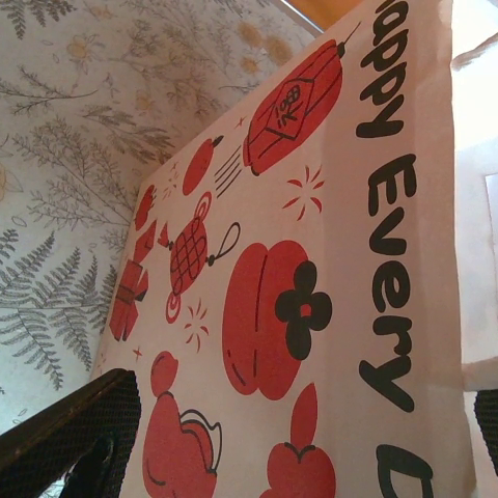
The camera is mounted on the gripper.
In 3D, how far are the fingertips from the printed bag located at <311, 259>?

44 mm

